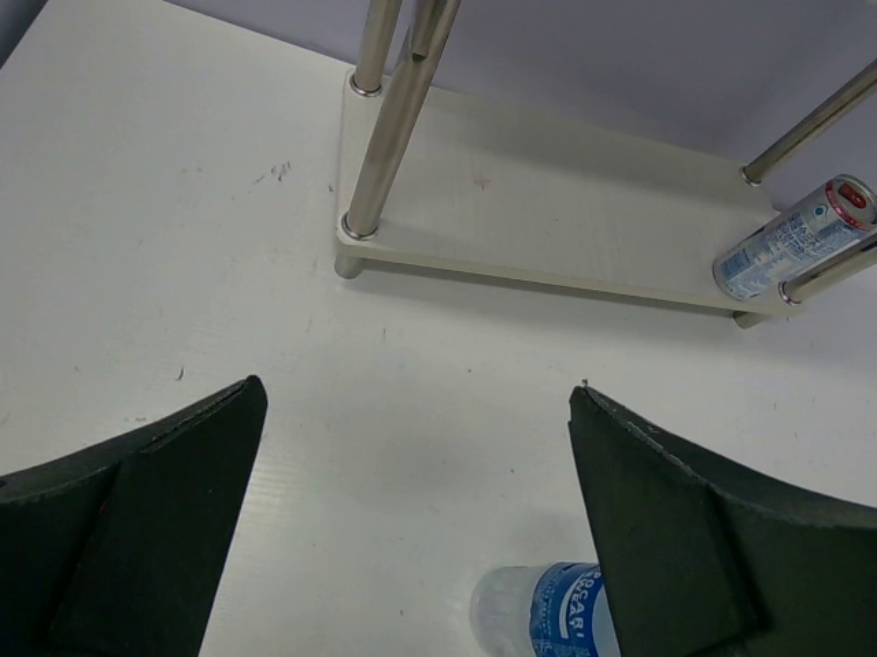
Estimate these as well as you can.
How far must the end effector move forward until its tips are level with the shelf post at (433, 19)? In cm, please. around 20.7 cm
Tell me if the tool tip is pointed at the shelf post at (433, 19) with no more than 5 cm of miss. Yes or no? yes
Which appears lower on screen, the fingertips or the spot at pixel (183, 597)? the spot at pixel (183, 597)
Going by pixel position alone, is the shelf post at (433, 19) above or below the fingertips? above
